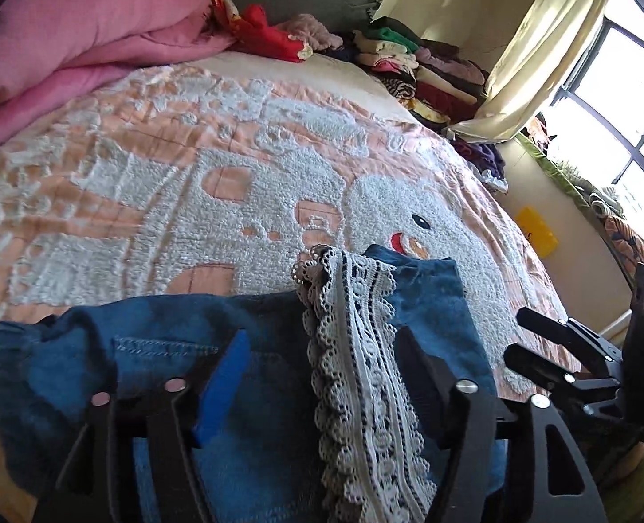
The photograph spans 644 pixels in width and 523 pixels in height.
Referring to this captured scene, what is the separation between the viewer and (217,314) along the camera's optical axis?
136 millimetres

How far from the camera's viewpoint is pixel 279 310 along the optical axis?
16.1 cm

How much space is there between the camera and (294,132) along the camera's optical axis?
0.347 metres

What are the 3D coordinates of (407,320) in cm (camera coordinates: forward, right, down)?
(19.9, 6.6, 4.5)

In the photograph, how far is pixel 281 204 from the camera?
247 mm

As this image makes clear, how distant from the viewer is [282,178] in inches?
10.66

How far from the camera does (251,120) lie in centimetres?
32.9

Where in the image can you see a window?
(622, 116)

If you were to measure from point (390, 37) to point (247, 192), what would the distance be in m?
1.741

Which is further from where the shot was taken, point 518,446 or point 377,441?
point 377,441

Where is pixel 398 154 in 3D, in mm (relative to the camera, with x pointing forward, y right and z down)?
(464, 142, -197)

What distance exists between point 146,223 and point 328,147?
0.876ft

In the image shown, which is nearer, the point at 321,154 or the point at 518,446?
the point at 518,446

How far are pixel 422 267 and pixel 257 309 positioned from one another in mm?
143

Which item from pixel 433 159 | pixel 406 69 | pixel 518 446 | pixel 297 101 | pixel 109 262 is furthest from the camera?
pixel 406 69

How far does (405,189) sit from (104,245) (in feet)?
1.214

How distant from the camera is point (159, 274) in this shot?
161 mm

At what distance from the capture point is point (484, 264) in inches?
12.94
